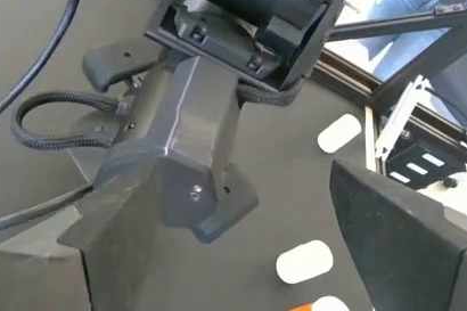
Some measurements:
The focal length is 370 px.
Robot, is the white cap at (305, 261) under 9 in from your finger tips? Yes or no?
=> no
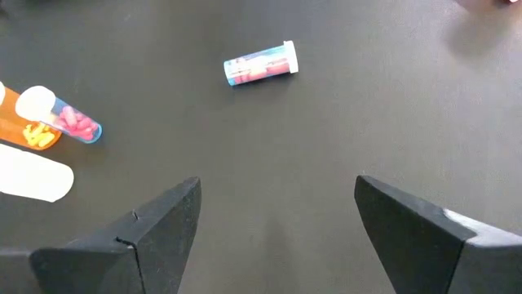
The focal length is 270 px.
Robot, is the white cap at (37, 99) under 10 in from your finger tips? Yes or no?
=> yes
